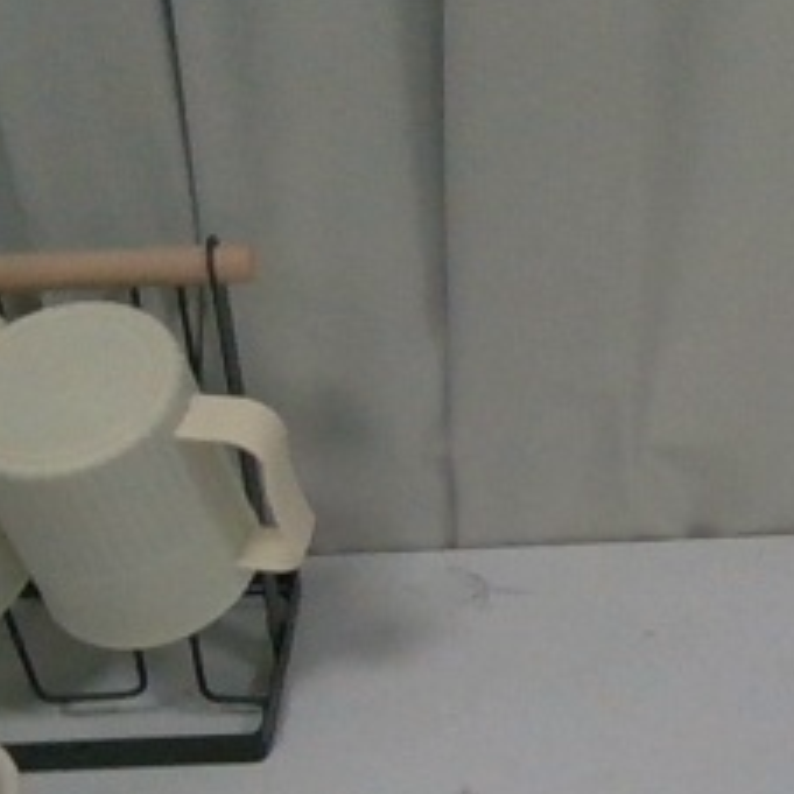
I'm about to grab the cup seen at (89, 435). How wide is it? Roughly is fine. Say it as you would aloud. Eighty-five millimetres.
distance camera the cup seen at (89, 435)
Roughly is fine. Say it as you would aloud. Four hundred twenty-seven millimetres.
